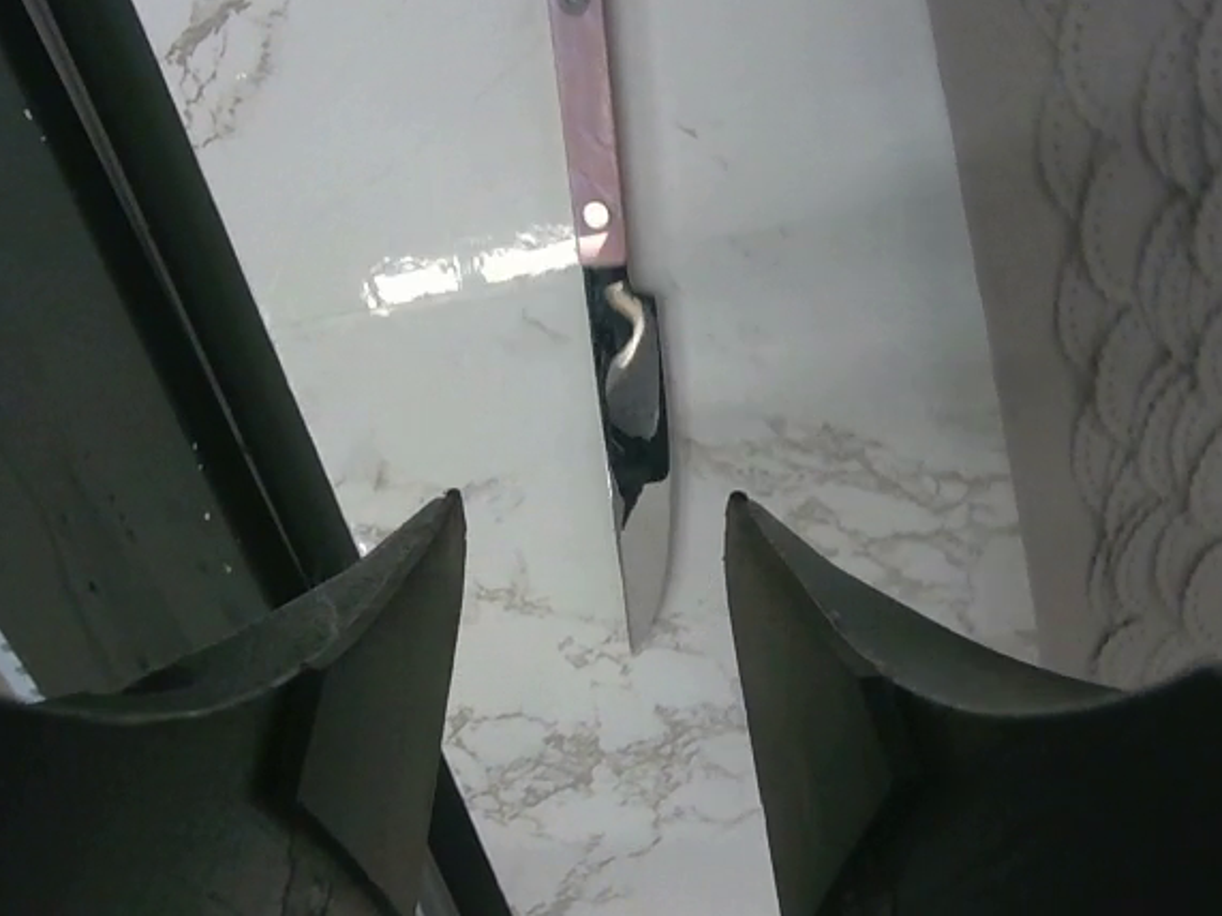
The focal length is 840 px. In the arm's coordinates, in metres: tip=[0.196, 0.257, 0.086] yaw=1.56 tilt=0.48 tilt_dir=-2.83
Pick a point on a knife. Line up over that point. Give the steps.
Knife: at (623, 315)
Going straight down, the gripper lands at: (642, 374)
Error right in the image ≈ -0.004 m
Error up in the image ≈ 0.016 m
Image right, in the arm's axes = (cos(yaw), sin(yaw)) = (cos(1.56), sin(1.56)) = (0.011, 1.000)
Image up, in the arm's axes = (-sin(yaw), cos(yaw)) = (-1.000, 0.011)
Move = error right × image right + error up × image up = -0.004 × (0.011, 1.000) + 0.016 × (-1.000, 0.011) = (-0.016, -0.004) m
Goal = tip + move = (0.196, 0.257) + (-0.016, -0.004) = (0.180, 0.253) m
Length of the move = √((-0.016)² + (-0.004)²) = 0.016 m
Already lined up (within 0.02 m)? 0.016 < 0.02, so yes
